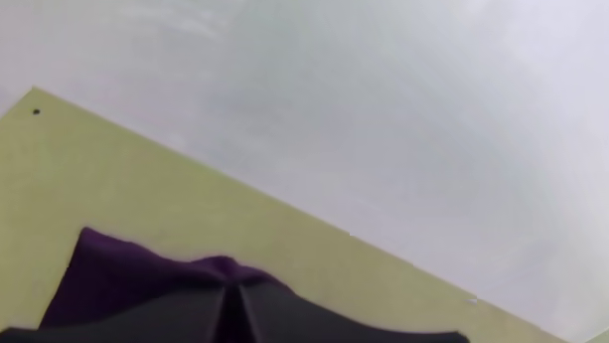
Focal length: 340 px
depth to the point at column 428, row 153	40.1 cm.
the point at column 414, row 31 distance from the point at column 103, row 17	33.5 cm.
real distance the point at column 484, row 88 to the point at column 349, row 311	27.1 cm.
